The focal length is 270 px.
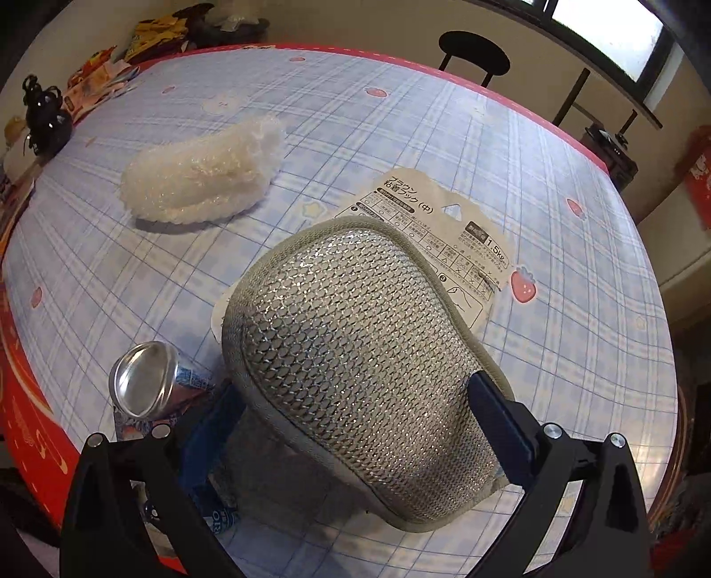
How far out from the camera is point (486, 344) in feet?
0.50

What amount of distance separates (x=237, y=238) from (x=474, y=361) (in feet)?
0.52

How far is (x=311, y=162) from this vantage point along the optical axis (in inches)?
7.96

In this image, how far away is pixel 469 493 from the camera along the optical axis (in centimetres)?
9.1

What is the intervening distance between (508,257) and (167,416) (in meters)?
0.24

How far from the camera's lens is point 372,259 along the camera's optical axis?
100mm

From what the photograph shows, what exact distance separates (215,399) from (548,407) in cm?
19.1

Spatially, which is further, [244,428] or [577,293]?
[577,293]

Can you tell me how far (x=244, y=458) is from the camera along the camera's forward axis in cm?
11.9

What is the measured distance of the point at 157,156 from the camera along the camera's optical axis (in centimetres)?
13.6

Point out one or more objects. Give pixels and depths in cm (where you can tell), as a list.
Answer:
- torn hook-packaging card (444, 222): 18.2 cm
- foam fruit net (202, 177)
- silver mesh scouring sponge (355, 355)
- crushed drink can (150, 382): 11.1 cm

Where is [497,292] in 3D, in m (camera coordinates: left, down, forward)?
(-0.097, -0.002, 0.167)

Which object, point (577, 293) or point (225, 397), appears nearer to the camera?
point (225, 397)

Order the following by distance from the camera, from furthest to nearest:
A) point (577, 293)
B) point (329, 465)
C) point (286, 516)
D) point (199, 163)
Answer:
point (577, 293) > point (199, 163) > point (286, 516) > point (329, 465)

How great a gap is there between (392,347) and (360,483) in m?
0.05

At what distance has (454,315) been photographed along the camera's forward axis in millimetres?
113

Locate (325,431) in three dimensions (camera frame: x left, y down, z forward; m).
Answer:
(0.009, 0.043, 0.079)

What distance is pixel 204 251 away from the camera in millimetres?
165
